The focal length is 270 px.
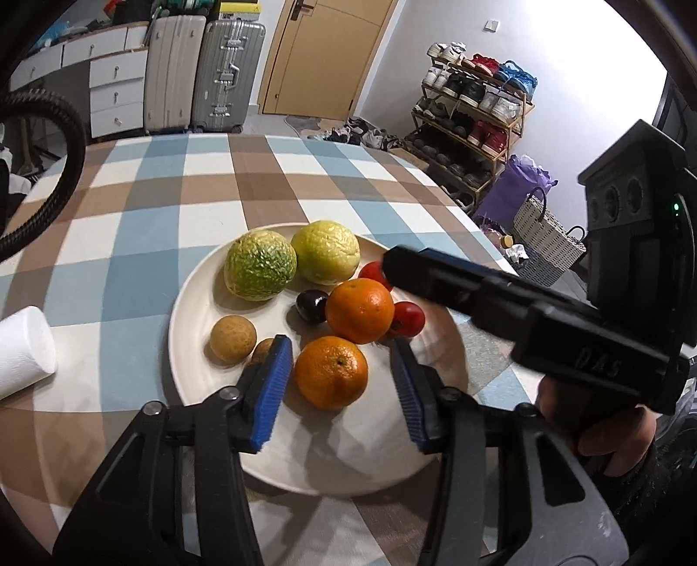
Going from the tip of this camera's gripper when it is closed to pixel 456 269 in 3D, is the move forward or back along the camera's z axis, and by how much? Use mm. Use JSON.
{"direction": "back", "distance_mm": 29}

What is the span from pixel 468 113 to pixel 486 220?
991 mm

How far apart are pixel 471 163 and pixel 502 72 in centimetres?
64.2

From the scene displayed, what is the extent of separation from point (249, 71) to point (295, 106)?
94.8cm

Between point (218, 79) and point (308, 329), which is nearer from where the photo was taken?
point (308, 329)

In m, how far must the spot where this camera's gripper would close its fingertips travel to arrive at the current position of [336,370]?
0.01

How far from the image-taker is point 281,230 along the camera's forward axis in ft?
0.69

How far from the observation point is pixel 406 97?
1930 millimetres

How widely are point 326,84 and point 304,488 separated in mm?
2665

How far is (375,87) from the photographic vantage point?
7.146ft

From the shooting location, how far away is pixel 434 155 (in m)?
1.53

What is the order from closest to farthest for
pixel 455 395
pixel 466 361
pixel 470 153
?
pixel 455 395 < pixel 466 361 < pixel 470 153

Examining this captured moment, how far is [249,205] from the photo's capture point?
263mm

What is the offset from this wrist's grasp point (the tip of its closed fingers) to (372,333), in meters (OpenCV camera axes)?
(0.018, 0.001, 0.022)

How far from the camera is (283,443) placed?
0.405 feet

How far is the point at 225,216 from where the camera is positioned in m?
0.24

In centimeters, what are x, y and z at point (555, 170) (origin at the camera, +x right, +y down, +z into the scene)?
(125.4, -60.0, 111.3)

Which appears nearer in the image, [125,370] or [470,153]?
[125,370]

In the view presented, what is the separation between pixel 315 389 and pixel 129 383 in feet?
0.38

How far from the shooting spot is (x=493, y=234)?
0.78 meters

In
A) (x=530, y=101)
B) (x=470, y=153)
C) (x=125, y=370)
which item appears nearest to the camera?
(x=125, y=370)

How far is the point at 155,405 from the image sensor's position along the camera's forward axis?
0.06 meters

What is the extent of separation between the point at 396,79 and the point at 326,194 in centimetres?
239.0

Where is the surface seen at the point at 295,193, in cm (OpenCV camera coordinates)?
(-5.5, -9.4, 30.3)

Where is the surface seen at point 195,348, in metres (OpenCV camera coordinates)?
(-0.086, 0.044, 0.137)

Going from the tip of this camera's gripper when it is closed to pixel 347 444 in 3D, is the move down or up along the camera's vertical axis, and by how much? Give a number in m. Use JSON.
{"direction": "down", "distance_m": 0.066}

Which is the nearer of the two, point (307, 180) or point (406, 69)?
point (307, 180)
